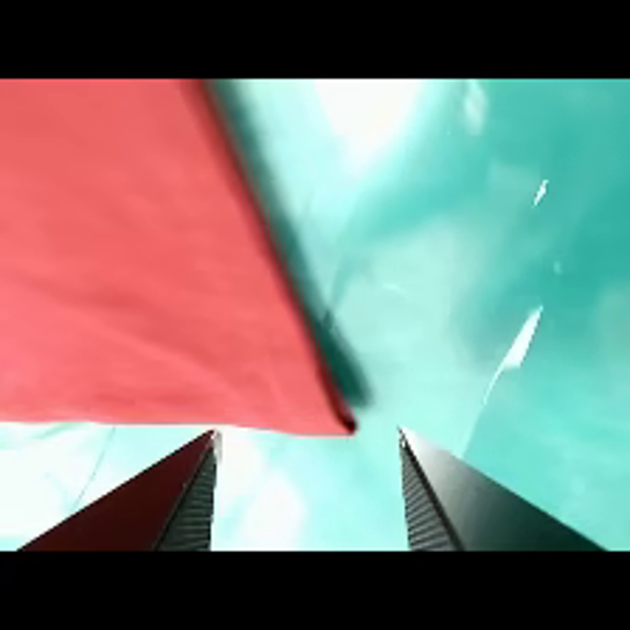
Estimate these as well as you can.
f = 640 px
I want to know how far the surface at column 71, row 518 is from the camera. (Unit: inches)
Roughly 4.6in.
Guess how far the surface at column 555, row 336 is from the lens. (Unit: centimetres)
Maybe 17.9cm.
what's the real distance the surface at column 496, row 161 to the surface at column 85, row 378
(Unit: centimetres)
I get 19.5cm.
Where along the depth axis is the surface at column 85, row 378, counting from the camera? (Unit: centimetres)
Somewhere near 27.9cm.
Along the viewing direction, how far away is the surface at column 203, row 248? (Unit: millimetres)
195mm, roughly.
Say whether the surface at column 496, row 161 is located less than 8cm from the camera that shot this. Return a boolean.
false
